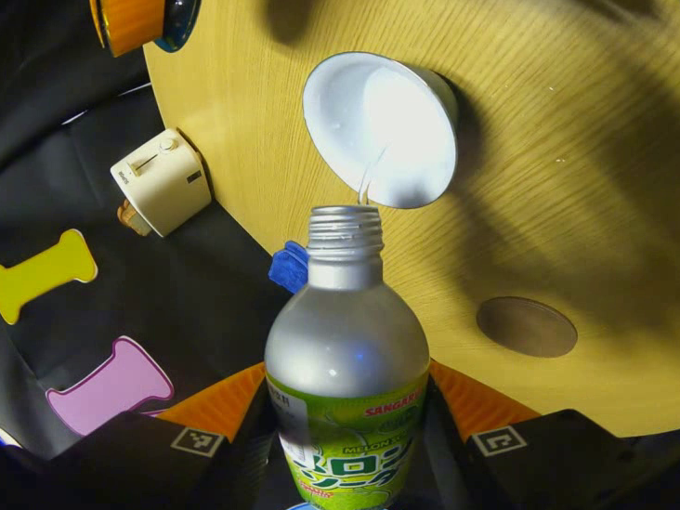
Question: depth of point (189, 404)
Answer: Looks like 9.1cm.

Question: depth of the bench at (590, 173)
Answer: Looks like 9.1cm.

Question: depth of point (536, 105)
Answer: Looks like 8.9cm.

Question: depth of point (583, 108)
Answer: Looks like 7.3cm.

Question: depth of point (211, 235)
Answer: Looks like 53.1cm.

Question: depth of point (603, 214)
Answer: Looks like 9.8cm.

